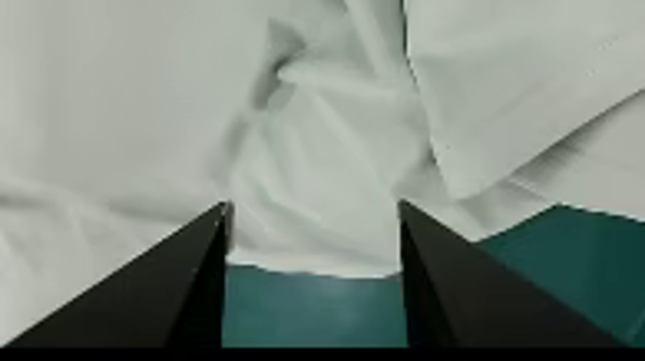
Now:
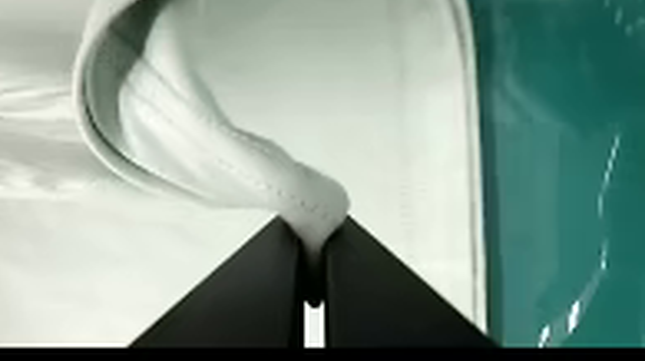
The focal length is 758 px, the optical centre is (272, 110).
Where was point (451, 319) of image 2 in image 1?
on the gripper
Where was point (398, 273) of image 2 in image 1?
on the gripper
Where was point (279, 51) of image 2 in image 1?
out of view
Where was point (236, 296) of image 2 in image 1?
on the gripper
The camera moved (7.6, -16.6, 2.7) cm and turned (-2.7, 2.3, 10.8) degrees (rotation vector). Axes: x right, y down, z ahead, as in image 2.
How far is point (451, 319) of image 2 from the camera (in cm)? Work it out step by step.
Same point in image 1: it moves with the camera, so can't triangulate
Estimated depth ≈ 11.4 cm
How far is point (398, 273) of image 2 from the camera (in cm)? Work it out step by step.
Same point in image 1: it moves with the camera, so can't triangulate
Estimated depth ≈ 13.0 cm
